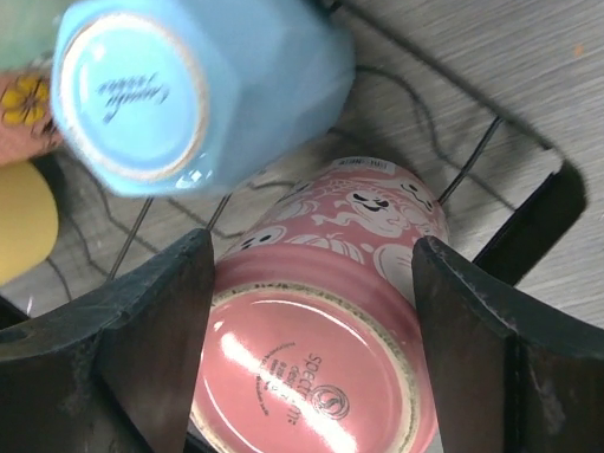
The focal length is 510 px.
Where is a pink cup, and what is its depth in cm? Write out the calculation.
Location: (312, 382)
Endpoints: (213, 304), (413, 315)
Size in the image = √((413 − 213)² + (315 − 304)²) = 200 px
True size ≈ 5.5 cm
Depth = focal length × true size ÷ size in the image = 510 × 5.5 ÷ 200 = 14.0 cm
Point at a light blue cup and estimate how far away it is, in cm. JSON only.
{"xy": [205, 59], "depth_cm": 13.4}
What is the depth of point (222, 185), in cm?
15.6
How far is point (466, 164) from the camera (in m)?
0.259
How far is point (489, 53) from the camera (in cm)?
24.2
